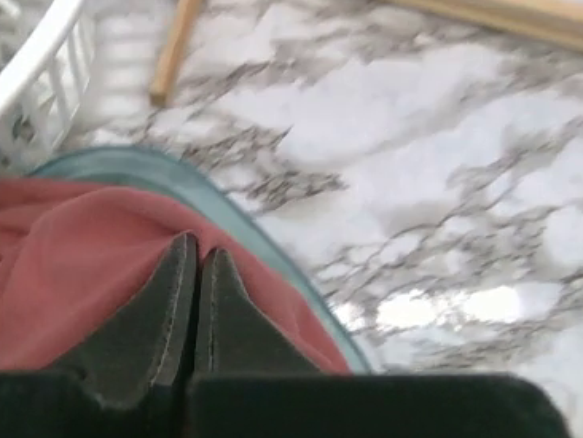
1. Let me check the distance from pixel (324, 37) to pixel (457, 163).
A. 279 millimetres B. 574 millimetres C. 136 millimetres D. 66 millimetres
C.
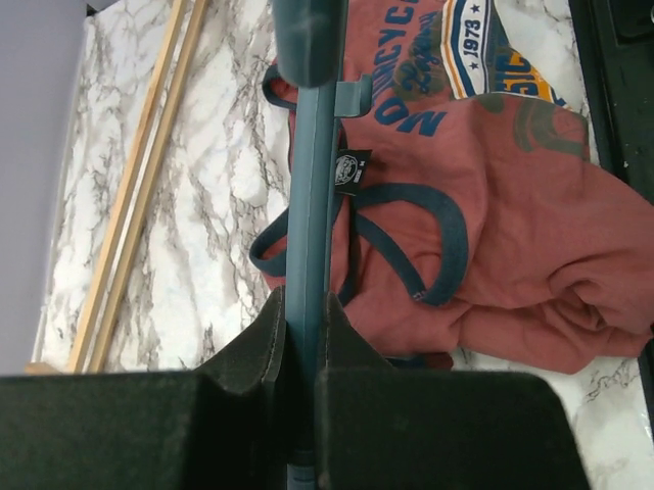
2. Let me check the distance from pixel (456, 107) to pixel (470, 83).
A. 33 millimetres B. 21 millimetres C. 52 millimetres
C.
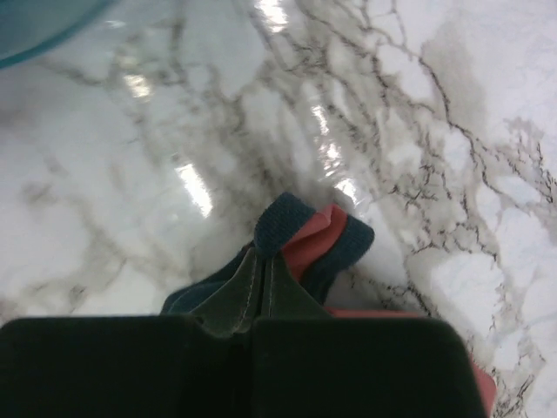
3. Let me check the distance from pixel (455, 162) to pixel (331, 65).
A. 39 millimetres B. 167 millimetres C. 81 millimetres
C.
